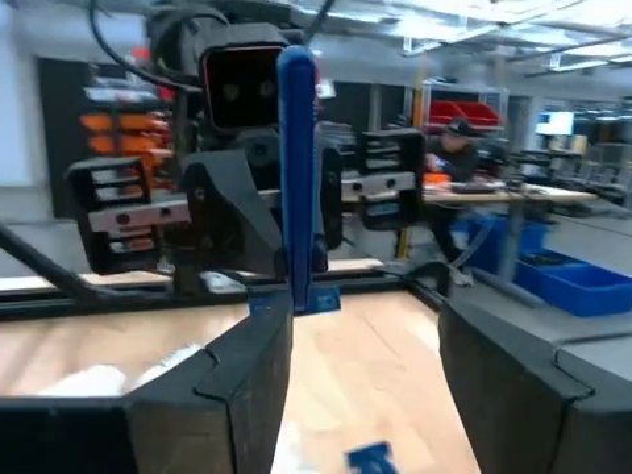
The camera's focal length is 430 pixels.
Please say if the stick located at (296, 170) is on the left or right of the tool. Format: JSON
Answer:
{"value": "left"}
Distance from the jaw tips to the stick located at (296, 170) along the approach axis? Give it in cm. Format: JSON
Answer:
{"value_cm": 2.4}
